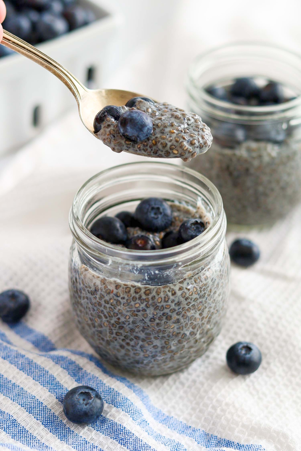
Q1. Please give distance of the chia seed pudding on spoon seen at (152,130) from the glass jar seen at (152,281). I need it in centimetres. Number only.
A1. 5.9

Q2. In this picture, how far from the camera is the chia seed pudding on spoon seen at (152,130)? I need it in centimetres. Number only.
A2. 30.3

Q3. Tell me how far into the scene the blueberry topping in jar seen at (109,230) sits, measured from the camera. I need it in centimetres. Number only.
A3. 32.4

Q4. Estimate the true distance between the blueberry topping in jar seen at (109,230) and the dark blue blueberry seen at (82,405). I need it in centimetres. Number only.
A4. 7.2

